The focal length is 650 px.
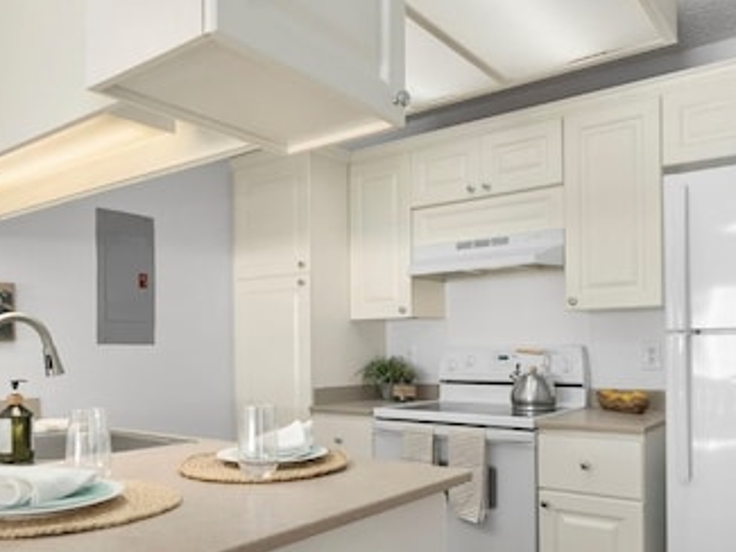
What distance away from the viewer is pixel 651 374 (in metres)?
2.70

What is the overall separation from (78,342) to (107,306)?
205mm

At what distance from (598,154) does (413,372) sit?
1407mm

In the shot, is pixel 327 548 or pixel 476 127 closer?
pixel 327 548

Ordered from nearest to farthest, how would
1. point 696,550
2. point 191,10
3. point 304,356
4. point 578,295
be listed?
point 191,10, point 696,550, point 578,295, point 304,356

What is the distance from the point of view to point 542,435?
2357 mm

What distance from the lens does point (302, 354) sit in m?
3.10

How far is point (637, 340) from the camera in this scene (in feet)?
9.05

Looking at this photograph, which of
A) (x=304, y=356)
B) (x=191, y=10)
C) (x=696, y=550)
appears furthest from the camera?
(x=304, y=356)

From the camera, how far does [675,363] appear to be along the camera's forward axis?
6.44ft

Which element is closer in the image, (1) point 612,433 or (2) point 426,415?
(1) point 612,433

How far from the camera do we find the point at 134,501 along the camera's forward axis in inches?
44.7

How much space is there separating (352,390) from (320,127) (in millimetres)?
2040

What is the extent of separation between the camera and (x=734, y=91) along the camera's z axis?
233 cm

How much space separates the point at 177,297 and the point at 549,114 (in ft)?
6.08

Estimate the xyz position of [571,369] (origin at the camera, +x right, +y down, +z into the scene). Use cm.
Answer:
(93, 43, 289)

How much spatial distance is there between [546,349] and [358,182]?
1.24m

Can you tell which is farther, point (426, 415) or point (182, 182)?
point (182, 182)

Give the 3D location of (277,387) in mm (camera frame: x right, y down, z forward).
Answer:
(-443, 559, 3161)

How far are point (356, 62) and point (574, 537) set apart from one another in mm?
1821

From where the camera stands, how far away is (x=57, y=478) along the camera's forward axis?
1.05 metres

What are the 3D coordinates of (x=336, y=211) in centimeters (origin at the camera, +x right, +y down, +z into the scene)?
(-15, -31, 331)

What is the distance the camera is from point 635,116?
2.55 meters
